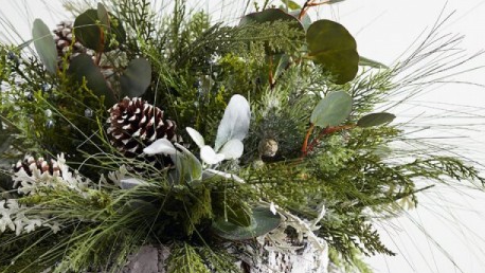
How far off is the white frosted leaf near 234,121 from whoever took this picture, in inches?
47.6 in.
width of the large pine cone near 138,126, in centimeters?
Somewhere near 5.6 cm.
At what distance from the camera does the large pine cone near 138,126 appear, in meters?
It's roughly 1.233 m from the lens.
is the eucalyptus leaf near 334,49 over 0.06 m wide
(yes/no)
no
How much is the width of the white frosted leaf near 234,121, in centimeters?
I'd estimate 2.3 cm.
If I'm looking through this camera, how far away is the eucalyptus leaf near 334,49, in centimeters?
Around 126.1 cm.
